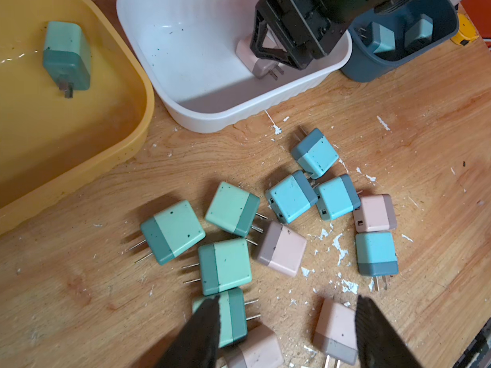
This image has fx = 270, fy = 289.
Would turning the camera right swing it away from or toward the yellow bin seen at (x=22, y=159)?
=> away from
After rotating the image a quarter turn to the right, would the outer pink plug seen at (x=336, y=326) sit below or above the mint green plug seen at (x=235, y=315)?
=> below
